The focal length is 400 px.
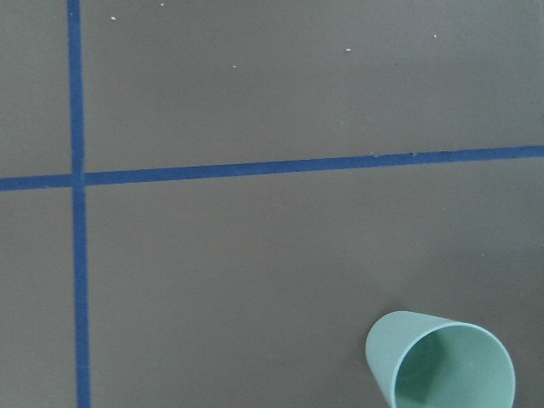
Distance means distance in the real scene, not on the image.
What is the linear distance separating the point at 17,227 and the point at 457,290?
0.345 metres

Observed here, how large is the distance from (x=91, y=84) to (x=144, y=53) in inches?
1.84

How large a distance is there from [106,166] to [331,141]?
0.175 m

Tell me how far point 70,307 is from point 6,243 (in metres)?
0.067

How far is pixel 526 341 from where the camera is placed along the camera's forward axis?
0.324 m

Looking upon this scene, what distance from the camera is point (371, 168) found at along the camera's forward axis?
1.052 feet

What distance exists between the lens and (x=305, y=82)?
1.048 ft

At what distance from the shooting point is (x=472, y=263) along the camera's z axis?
32.4 centimetres

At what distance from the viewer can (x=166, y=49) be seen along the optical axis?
1.017ft

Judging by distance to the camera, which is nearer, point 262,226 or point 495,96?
point 262,226

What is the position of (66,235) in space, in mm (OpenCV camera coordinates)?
(-153, 22, 295)

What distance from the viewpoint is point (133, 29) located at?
0.308m

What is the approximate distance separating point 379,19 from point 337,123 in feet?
0.313

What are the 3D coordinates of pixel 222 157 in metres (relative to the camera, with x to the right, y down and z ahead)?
(-0.039, -0.038, 0.309)

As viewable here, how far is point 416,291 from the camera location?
318 millimetres

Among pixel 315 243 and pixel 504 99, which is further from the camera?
pixel 504 99

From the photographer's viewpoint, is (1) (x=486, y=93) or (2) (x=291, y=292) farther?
(1) (x=486, y=93)

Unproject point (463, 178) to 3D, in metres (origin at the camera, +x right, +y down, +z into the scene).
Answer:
(0.158, -0.023, 0.328)

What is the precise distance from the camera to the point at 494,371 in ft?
0.895

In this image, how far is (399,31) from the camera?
1.080ft

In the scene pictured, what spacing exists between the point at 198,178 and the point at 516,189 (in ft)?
0.864
